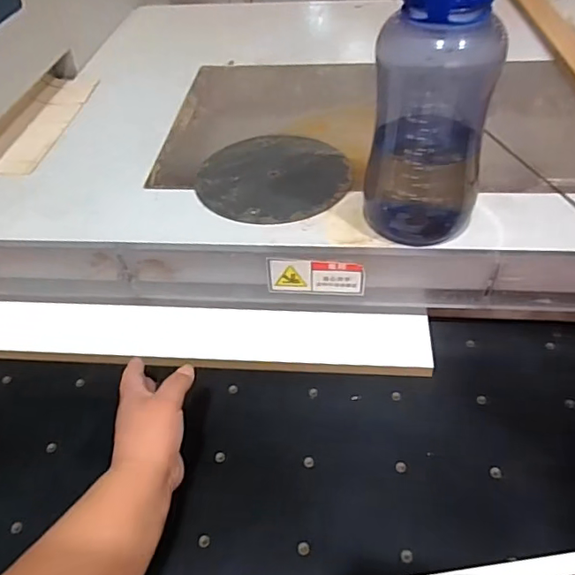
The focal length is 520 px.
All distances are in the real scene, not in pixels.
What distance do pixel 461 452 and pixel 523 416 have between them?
76 mm

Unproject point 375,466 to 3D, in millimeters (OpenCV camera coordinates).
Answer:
(81, 164, 472)

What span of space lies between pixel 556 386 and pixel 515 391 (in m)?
0.043

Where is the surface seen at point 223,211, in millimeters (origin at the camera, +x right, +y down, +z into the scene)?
(-70, -82, 571)

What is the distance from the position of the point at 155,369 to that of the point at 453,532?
1.034 feet

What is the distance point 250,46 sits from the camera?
0.870 metres

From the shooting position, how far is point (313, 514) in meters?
0.445

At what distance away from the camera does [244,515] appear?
448mm

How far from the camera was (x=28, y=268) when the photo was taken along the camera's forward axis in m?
0.587

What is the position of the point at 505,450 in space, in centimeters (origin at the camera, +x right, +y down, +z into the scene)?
(20.0, 15.0, 47.3)

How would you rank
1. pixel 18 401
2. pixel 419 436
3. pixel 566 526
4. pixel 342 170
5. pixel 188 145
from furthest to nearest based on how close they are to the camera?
pixel 188 145, pixel 342 170, pixel 18 401, pixel 419 436, pixel 566 526

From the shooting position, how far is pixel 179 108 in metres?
0.740

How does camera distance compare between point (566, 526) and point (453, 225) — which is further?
point (453, 225)

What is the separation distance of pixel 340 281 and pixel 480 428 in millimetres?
195

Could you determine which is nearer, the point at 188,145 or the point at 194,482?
the point at 194,482

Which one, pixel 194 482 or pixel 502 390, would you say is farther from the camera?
pixel 502 390

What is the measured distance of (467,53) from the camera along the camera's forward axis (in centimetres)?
41.4

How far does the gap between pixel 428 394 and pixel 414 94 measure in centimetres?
27.9

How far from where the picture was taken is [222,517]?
1.463 ft

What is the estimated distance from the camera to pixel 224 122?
708 mm

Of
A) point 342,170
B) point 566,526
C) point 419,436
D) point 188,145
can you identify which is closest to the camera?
point 566,526

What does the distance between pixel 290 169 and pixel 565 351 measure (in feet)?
1.187

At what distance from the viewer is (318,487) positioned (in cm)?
46.2
